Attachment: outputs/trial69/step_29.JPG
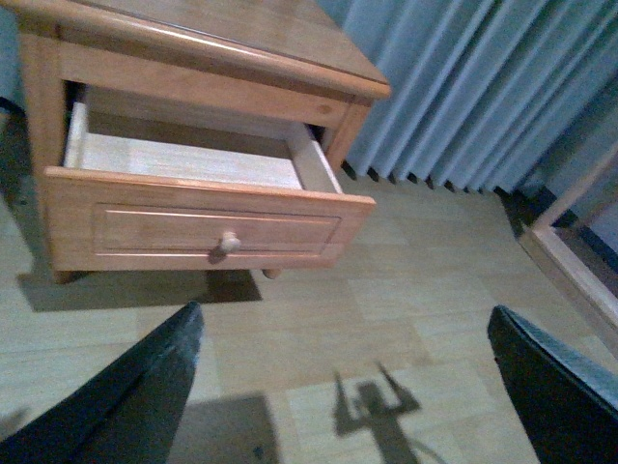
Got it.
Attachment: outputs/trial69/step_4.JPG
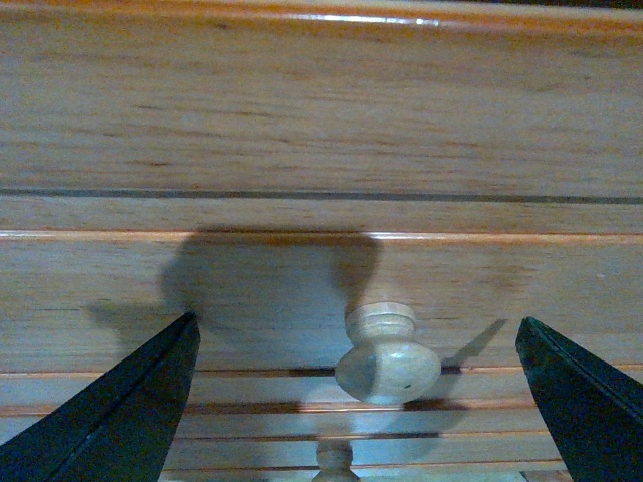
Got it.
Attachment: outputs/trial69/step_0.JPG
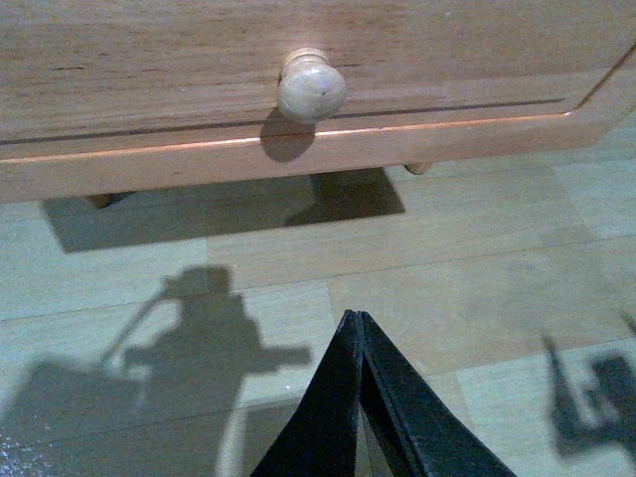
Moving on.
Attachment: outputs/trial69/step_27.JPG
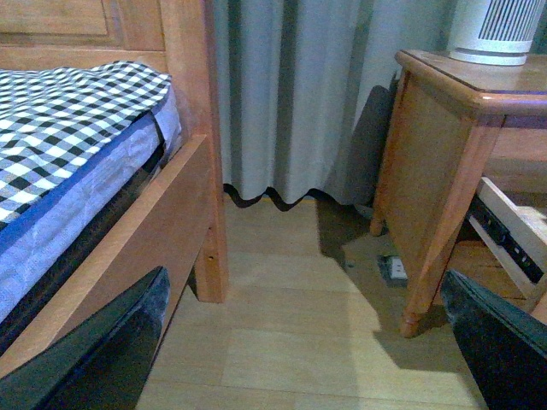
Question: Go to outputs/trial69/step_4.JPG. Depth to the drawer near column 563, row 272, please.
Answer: Roughly 9.3 cm

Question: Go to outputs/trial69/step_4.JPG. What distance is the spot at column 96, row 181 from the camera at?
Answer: Roughly 6.7 cm

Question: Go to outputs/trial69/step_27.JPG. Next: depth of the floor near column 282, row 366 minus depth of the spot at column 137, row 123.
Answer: Roughly 25.0 cm

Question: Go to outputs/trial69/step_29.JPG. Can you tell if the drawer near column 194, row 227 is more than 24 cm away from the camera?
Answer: Yes

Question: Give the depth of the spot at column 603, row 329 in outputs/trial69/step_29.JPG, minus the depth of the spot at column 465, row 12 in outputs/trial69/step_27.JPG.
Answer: 57.7 cm

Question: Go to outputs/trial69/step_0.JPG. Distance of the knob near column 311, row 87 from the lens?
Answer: Roughly 14.0 cm

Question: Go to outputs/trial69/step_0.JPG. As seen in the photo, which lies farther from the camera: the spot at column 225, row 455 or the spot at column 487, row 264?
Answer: The spot at column 487, row 264

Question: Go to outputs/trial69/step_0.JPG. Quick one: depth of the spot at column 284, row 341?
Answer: Roughly 45.2 cm

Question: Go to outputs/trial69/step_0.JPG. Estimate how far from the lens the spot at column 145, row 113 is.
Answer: Roughly 16.6 cm

